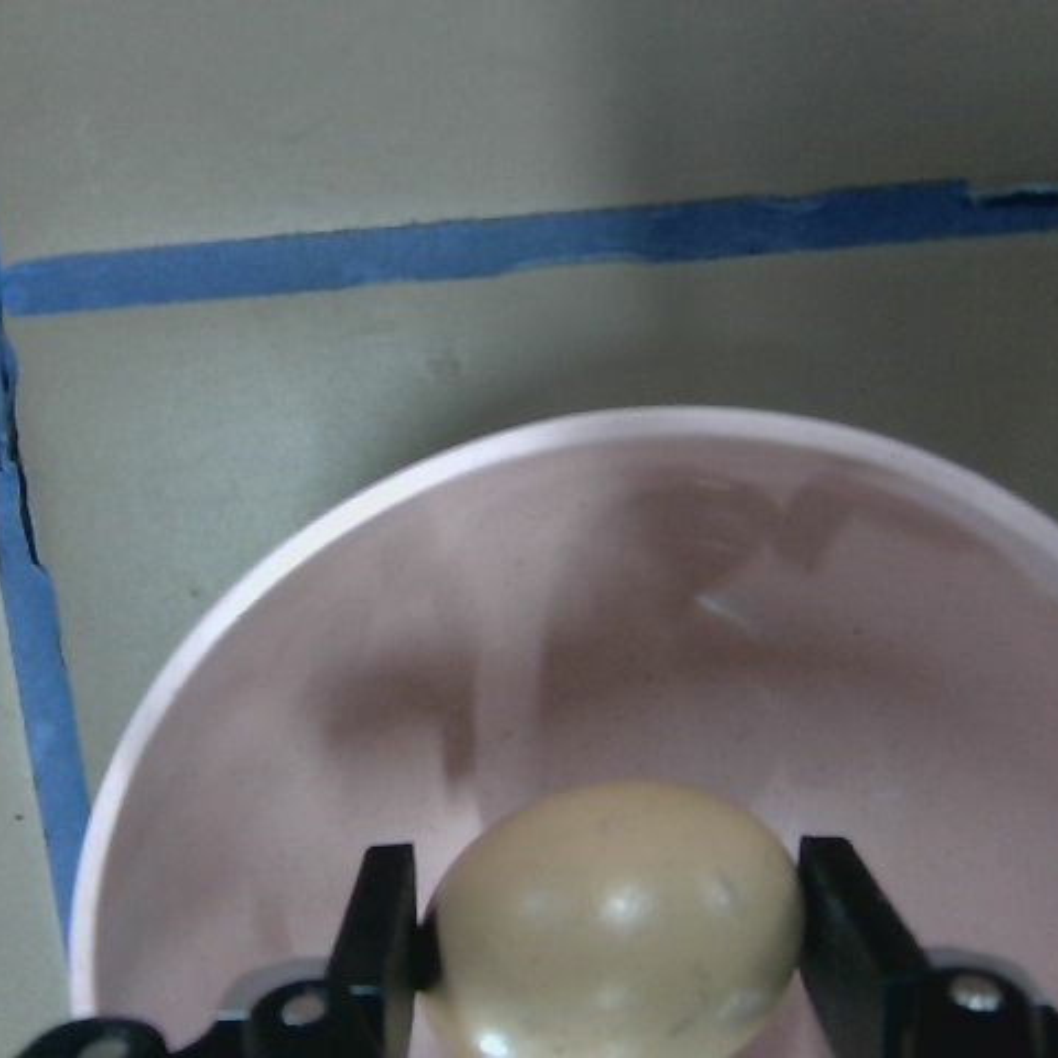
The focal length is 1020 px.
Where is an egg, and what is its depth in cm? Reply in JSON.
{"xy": [618, 920], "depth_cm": 13.7}
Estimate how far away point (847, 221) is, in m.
0.18
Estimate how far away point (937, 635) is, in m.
0.16
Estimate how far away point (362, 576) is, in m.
0.15
